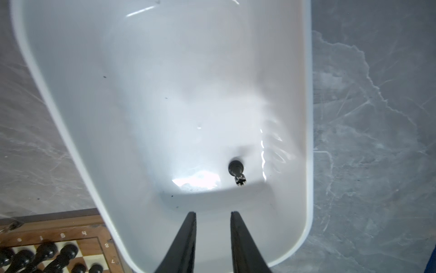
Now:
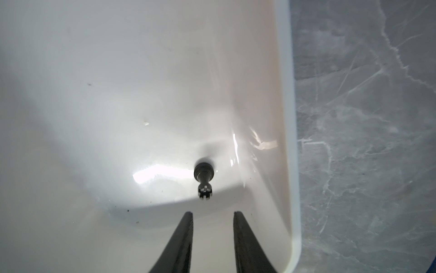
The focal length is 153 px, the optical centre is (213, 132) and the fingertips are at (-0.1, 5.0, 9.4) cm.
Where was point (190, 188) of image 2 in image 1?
[223, 180]
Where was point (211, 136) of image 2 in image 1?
[244, 140]
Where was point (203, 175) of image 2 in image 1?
[236, 169]
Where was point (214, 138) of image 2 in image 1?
[246, 142]
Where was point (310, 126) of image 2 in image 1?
[317, 138]
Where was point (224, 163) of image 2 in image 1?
[252, 162]
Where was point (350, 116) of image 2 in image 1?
[346, 133]
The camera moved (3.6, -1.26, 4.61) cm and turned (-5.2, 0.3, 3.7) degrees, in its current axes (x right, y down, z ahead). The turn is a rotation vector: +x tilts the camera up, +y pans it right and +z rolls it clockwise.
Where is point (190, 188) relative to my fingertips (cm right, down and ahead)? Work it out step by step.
In image 1: (223, 180)
Lens distortion: small
Without the rotation = (223, 180) rotated by (5.2, -0.3, -3.7) degrees = (225, 164)
Disparity in x = 225 - 190 = 35 px
Pixels from centre = 225 - 213 = 12 px
Depth = (focal length · move right - pixels from centre · move ahead) / disparity = (153 · 3.6 - 12 · 4.61) / 35 = (550.8 - 55.32) / 35 = 495.48 / 35 = 14.2 cm
Right of the camera ≈ -2.1 cm
Down from the camera ≈ 4.8 cm
Offset = (right, down, depth) - fingertips = (-2.1, 4.8, 14.2) - (-0.1, 5.0, 9.4) = (-2.0, -0.2, 4.8) cm
If I closed now, would that point be between the fingertips? no
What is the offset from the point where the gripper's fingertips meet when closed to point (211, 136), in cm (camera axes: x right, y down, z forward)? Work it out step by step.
In image 1: (244, 140)
Lens distortion: small
Without the rotation = (244, 140) rotated by (5.2, -0.3, -3.7) degrees = (243, 124)
Disparity in x = 243 - 211 = 32 px
Pixels from centre = 243 - 213 = 30 px
Depth = (focal length · move right - pixels from centre · move ahead) / disparity = (153 · 3.6 - 30 · 4.61) / 32 = (550.8 - 138.3) / 32 = 412.5 / 32 = 12.9 cm
Right of the camera = (x - centre x) · depth / focal length = (211 - 213) · 12.9 / 153 = -0.2 cm
Down from the camera = (y - centre y) · depth / focal length = (136 - 132) · 12.9 / 153 = 0.3 cm
Offset = (right, down, depth) - fingertips = (-0.2, 0.3, 12.9) - (-0.1, 5.0, 9.4) = (-0.1, -4.7, 3.5) cm
If I closed now, would that point be between the fingertips? no
